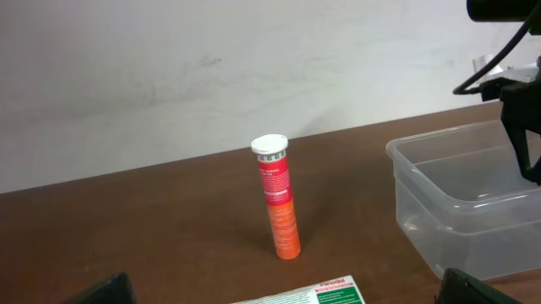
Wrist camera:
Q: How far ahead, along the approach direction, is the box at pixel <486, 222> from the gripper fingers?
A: 5.1 inches
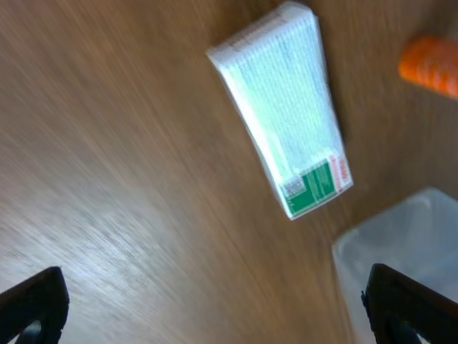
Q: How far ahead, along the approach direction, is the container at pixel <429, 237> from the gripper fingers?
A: 5.1 inches
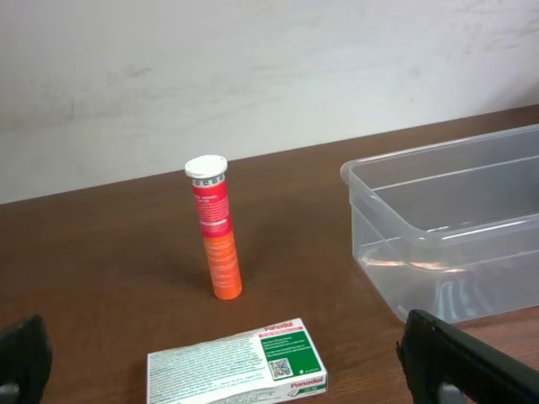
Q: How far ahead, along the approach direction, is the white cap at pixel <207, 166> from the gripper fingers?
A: 7.8 inches
